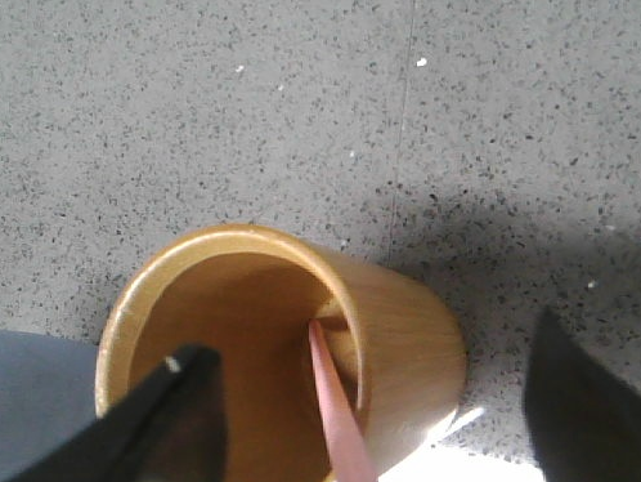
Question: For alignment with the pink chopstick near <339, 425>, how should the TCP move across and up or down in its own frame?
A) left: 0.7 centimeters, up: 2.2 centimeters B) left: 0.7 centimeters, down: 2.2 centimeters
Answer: B

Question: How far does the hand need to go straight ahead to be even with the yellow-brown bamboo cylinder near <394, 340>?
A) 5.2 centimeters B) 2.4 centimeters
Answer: A

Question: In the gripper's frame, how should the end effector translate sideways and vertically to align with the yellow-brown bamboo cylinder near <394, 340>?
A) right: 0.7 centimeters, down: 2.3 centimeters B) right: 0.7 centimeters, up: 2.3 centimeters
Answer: A

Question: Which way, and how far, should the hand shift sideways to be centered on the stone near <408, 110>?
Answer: right: 2.0 centimeters

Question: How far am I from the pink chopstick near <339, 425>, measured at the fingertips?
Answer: 2.8 centimeters

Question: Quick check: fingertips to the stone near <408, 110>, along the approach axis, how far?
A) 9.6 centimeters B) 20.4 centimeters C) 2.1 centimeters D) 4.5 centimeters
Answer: B

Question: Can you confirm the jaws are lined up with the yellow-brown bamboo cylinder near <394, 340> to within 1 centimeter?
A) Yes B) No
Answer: B

